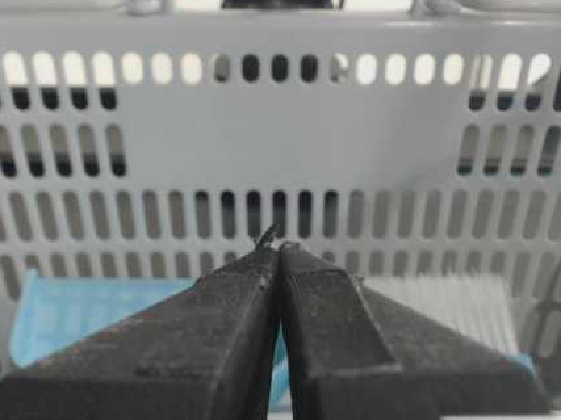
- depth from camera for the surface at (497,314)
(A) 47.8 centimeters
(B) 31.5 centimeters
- (A) 47.8 centimeters
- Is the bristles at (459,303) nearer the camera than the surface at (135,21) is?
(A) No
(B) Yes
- (A) No
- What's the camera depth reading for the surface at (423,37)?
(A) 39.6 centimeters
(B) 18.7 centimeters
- (A) 39.6 centimeters
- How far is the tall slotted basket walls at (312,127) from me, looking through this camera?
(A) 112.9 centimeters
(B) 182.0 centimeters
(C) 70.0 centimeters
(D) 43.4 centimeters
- (D) 43.4 centimeters
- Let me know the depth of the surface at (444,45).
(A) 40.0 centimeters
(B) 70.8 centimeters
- (A) 40.0 centimeters
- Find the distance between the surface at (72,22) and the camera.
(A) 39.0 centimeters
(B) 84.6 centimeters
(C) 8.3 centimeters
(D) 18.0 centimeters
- (A) 39.0 centimeters
